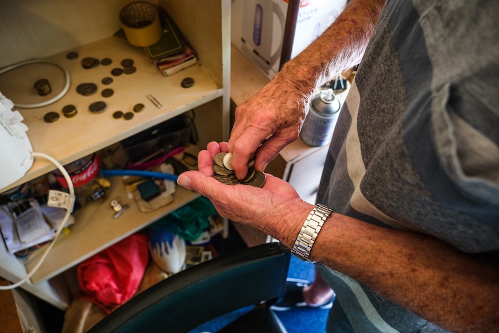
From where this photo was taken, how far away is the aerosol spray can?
83.0 centimeters
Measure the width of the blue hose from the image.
1.3 centimeters
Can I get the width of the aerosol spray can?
6.4 centimeters
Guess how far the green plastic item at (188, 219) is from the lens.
111.6 centimeters
